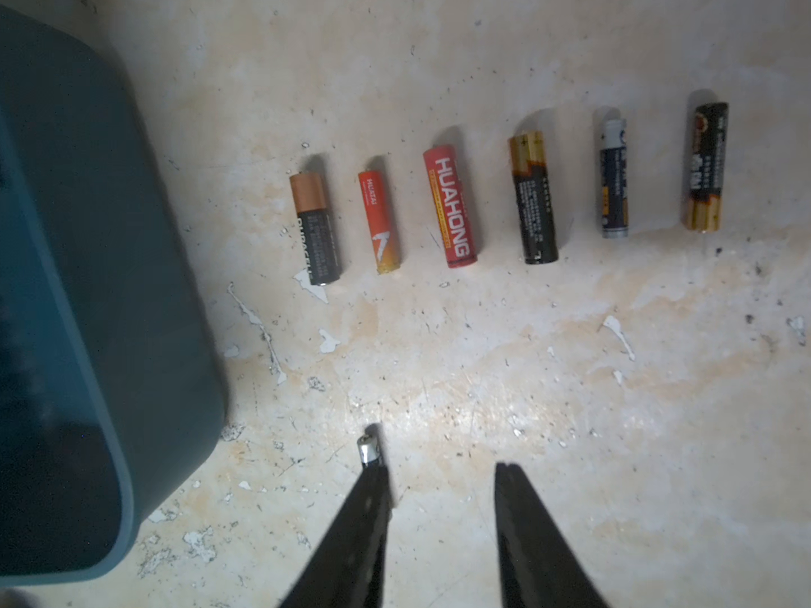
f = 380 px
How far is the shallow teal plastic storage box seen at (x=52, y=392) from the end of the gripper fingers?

0.279m.

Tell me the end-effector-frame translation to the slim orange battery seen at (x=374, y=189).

0.027m left, 0.045m up and 0.101m forward.

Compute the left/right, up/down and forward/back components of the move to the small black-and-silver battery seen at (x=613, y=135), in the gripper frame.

0.066m right, 0.068m up and 0.088m forward.

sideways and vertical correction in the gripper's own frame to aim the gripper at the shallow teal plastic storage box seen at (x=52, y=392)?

0.240m left and 0.081m down.

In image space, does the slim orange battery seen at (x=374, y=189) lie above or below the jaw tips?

Above.

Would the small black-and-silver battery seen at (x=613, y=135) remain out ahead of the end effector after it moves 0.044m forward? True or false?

True.

